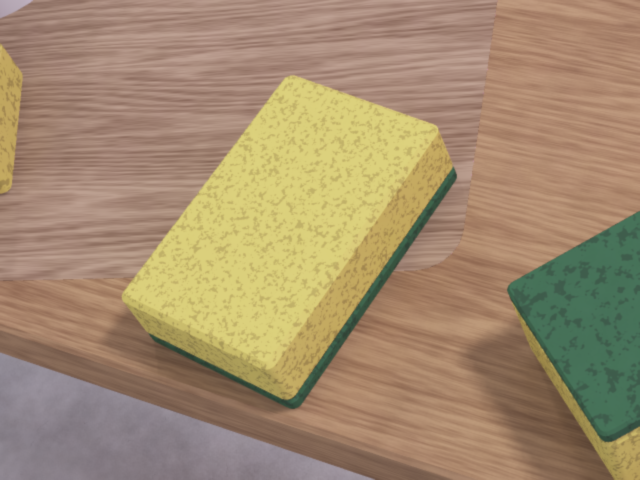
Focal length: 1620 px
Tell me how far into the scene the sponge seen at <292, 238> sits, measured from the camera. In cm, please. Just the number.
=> 57.3
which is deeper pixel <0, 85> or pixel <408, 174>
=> pixel <0, 85>
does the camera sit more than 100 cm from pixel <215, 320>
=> no
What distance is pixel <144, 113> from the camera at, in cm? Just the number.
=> 67.5
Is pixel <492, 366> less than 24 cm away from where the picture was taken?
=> no
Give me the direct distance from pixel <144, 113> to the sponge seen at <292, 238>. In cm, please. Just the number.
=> 13.1
